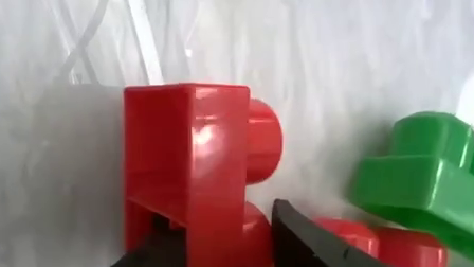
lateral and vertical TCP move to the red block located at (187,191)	1.2 cm left, 2.4 cm up.
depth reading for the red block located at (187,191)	7.5 cm.
